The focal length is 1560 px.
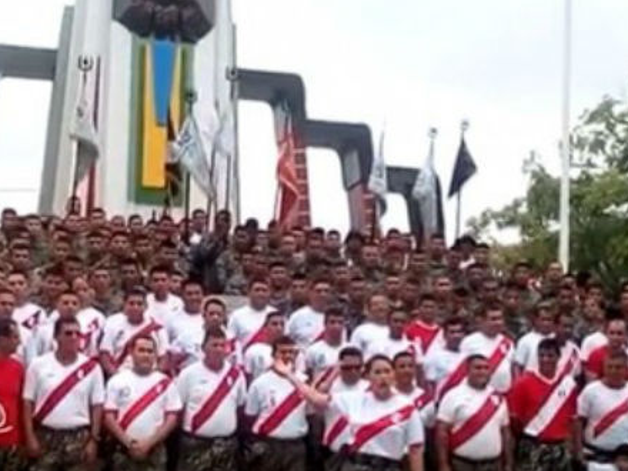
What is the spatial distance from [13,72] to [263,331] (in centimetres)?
1865

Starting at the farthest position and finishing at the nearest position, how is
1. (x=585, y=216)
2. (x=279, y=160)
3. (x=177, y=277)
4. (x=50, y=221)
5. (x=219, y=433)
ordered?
(x=585, y=216) → (x=279, y=160) → (x=50, y=221) → (x=177, y=277) → (x=219, y=433)

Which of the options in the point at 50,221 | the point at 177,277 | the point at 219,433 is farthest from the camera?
the point at 50,221

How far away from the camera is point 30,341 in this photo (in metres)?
10.1

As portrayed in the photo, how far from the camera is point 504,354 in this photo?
10.6 meters

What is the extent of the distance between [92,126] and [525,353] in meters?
13.2

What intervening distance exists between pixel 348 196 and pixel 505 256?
21.7 ft

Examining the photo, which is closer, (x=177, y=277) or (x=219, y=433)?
(x=219, y=433)

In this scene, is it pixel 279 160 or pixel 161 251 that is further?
pixel 279 160

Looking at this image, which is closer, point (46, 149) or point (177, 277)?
point (177, 277)

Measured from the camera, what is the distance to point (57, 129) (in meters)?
26.3

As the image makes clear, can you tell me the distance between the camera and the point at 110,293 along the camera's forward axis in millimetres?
11255

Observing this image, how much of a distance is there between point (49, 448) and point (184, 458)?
0.82 m

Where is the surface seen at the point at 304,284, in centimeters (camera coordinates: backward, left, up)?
(-1120, 7, -35)

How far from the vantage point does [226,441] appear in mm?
9543

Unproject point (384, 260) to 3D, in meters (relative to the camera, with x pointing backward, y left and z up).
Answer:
(-13.24, -0.60, -0.21)

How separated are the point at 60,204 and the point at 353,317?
46.5 feet

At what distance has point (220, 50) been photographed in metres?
24.7

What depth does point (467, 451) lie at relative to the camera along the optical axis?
972cm

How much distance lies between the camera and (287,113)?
28.3 m

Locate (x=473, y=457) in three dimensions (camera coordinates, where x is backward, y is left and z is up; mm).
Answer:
(-9707, -993, -1386)

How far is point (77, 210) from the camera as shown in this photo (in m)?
18.7

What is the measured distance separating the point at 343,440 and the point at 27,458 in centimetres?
188
